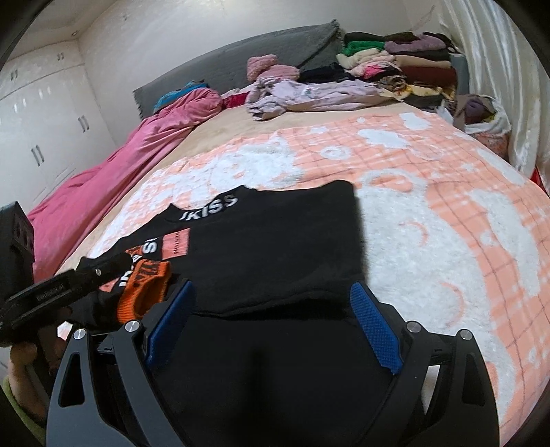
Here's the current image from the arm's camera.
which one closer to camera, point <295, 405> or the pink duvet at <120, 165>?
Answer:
Point <295, 405>.
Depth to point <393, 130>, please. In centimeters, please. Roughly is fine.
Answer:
40 centimeters.
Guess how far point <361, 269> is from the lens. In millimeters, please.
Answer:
164 millimeters.
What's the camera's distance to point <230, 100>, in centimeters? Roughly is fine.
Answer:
144 centimeters.
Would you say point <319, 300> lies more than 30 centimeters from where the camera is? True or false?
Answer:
False.
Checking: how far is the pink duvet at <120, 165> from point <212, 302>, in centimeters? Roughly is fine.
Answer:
77 centimeters.
